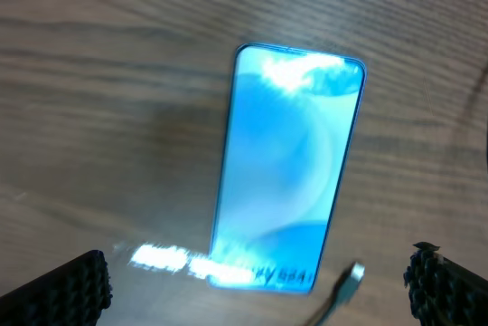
Tell me the width of the phone seen at (296,86) in the real world.
a) 7.4 cm
b) 10.6 cm
c) 5.2 cm
d) 15.2 cm
Answer:
a
The phone seen at (296,86) is how far from the camera?
a) 16.7 cm
b) 23.5 cm
Answer:
a
Please estimate the real-world length of the phone seen at (296,86), taking its longest visible dimension.
a) 32.3 cm
b) 22.6 cm
c) 15.8 cm
d) 46.1 cm
Answer:
c
